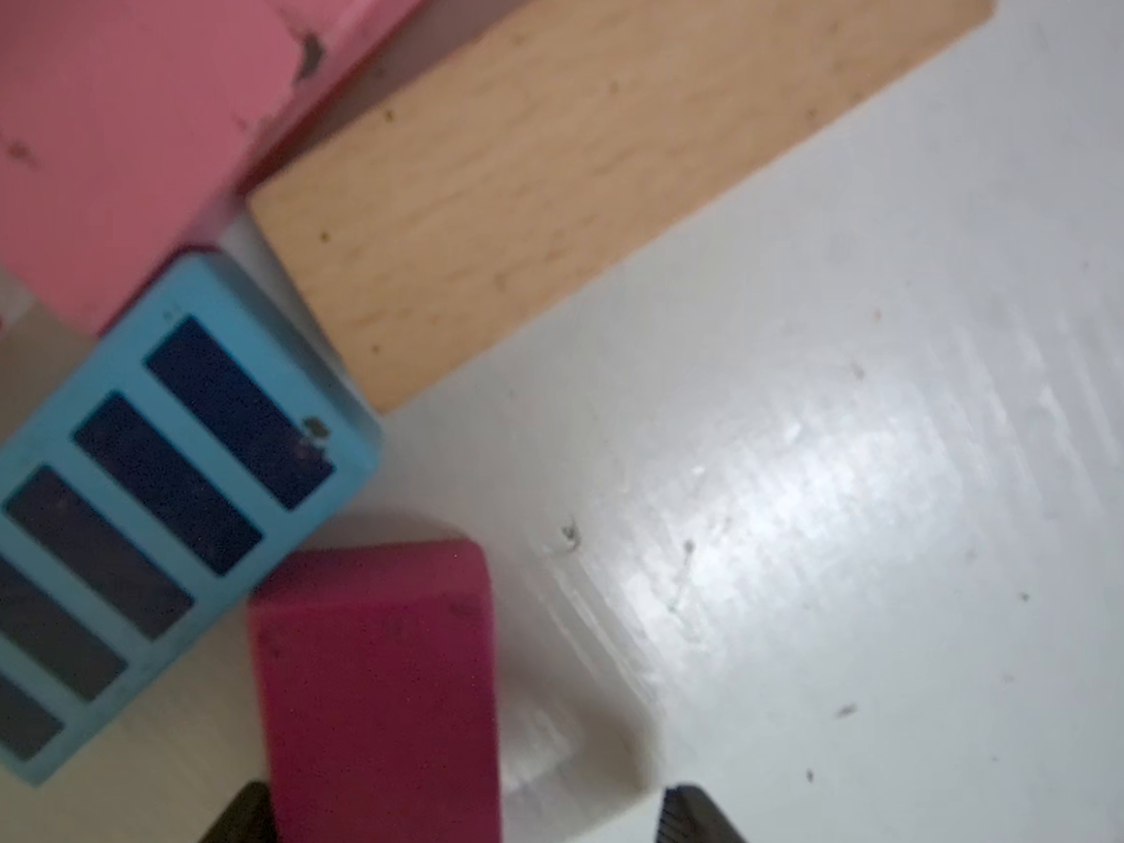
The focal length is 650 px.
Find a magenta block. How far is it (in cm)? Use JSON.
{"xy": [378, 754], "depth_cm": 7.8}
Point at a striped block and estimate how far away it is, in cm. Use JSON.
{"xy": [110, 513], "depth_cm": 6.9}
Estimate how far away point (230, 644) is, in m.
0.09
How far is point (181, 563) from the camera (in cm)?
7.1
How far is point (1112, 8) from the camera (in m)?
0.07
